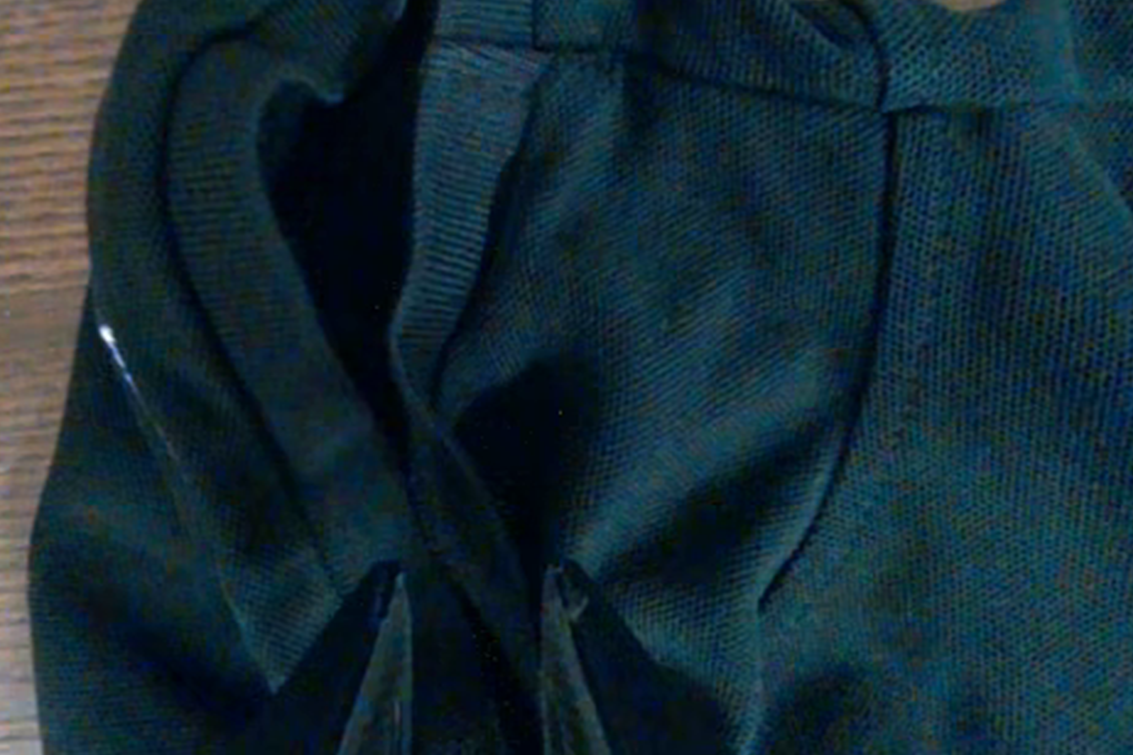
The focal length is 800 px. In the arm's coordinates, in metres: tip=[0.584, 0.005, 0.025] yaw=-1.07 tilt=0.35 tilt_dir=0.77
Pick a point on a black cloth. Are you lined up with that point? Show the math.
Black cloth: pixel (668, 395)
Spot straight below the gripper: (489, 541)
Gap right in the picture ~ 0.025 m
Gap up in the picture ~ 0.021 m
Picture right, in the arm's axes = (cos(yaw), sin(yaw)) = (cos(-1.07), sin(-1.07)) = (0.480, -0.877)
Picture up, in the arm's axes = (-sin(yaw), cos(yaw)) = (0.877, 0.480)
Move = gap right * picture right + gap up * picture up = 0.025 * (0.480, -0.877) + 0.021 * (0.877, 0.480) = (0.030, -0.012) m
New position = tip + move = (0.584, 0.005) + (0.030, -0.012) = (0.614, -0.007) m
Length of the move = sqrt(0.030**2 + (-0.012)**2) = 0.032 m
Lined up (within 0.02 m)? 0.032 >= 0.02, so no
